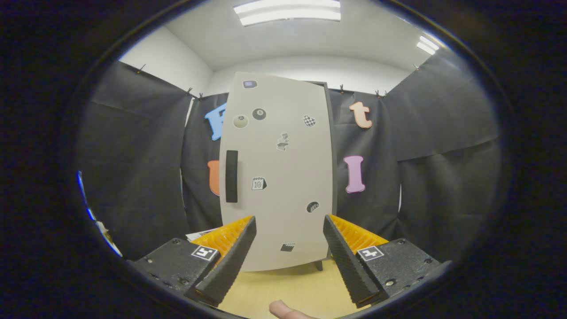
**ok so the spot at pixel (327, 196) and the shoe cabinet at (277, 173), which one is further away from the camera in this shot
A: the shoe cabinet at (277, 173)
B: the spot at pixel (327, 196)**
B

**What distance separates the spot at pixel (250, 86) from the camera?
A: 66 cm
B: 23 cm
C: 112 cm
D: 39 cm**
D

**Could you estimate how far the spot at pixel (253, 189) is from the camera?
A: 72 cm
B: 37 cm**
B

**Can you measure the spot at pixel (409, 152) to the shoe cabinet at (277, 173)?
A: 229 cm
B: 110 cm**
B

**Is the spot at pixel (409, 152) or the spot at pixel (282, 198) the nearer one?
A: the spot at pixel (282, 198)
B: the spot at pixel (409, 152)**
A

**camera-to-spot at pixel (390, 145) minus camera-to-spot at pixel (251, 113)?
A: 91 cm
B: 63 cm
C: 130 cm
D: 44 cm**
B

